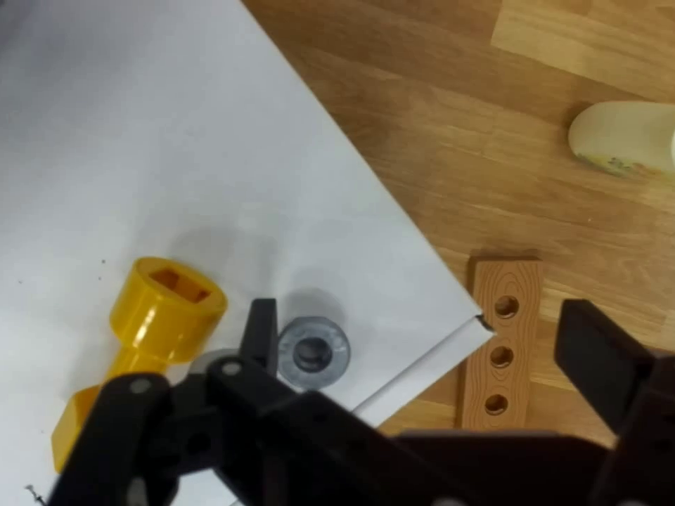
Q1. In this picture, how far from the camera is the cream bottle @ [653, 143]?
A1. The cream bottle @ [653, 143] sits about 23 centimetres away.

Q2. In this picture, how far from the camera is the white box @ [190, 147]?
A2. The white box @ [190, 147] sits about 16 centimetres away.

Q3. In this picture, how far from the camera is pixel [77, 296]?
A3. Pixel [77, 296] sits about 16 centimetres away.

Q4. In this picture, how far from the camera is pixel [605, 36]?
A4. Pixel [605, 36] sits about 27 centimetres away.

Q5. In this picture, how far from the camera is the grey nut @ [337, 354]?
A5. The grey nut @ [337, 354] sits about 17 centimetres away.

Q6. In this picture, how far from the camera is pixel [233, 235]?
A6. Pixel [233, 235] sits about 16 centimetres away.

